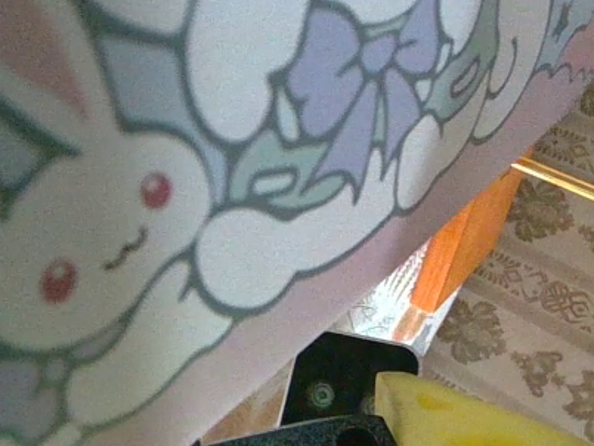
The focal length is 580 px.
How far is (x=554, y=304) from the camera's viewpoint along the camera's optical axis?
1.880ft

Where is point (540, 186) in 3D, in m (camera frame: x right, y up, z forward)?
(0.247, 0.037, 0.594)

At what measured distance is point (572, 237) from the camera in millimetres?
575

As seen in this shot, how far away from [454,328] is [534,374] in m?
0.085

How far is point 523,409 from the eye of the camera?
572 millimetres

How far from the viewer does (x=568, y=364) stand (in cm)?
56.1

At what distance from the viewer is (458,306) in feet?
1.998

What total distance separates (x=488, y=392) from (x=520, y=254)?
141 millimetres

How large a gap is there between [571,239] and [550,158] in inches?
3.33

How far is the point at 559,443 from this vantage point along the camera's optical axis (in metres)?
0.070

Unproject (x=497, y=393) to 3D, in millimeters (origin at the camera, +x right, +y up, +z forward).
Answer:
(196, -167, 582)

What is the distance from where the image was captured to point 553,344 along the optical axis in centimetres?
56.8

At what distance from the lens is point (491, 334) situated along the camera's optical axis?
59.3cm

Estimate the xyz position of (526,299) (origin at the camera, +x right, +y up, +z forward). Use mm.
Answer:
(227, -75, 584)

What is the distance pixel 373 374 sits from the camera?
18.6 cm
